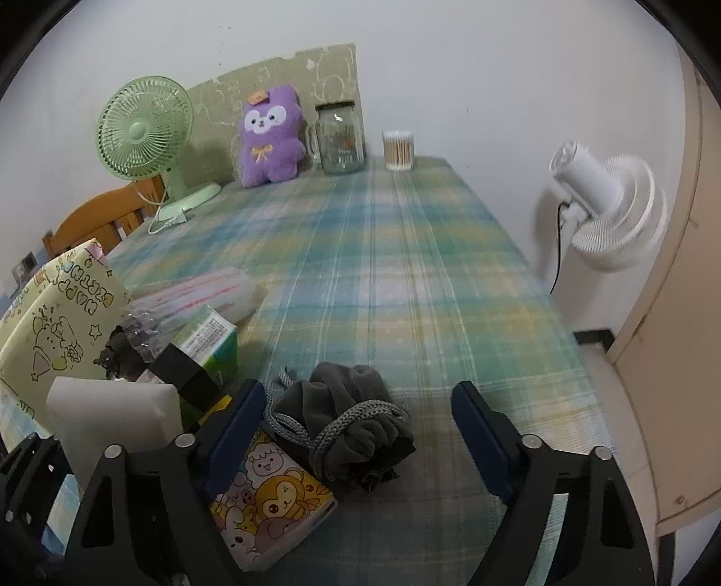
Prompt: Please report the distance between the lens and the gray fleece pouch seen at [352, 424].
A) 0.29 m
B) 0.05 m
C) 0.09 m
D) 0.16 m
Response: C

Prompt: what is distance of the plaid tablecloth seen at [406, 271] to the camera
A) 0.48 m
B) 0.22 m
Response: B

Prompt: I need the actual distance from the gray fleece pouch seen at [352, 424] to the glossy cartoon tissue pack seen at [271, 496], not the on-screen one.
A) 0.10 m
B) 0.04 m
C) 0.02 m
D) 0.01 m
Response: B

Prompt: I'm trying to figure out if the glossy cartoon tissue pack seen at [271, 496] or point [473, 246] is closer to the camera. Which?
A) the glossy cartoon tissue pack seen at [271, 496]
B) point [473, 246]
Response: A

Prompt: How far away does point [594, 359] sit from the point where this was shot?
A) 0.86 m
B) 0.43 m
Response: A

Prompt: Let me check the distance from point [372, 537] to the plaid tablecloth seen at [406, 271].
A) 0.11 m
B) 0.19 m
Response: B

